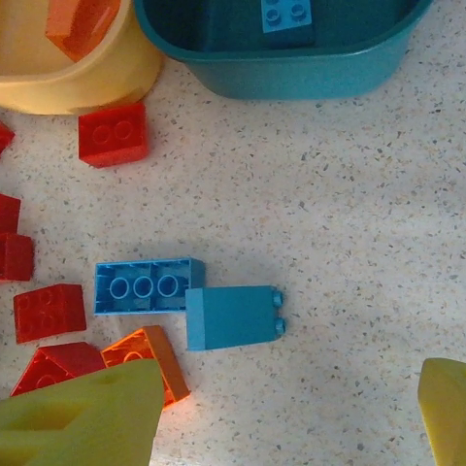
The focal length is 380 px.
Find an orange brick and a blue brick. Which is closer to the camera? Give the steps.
Orange brick: at (148, 344), depth ≈ 22.5 cm
Blue brick: at (231, 316), depth ≈ 20.1 cm
Compare the depths: 20.1 < 22.5
Answer: blue brick
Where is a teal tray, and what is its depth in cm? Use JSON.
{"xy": [215, 36], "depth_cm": 27.1}
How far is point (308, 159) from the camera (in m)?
0.245
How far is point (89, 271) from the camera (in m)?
0.261
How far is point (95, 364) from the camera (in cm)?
22.5
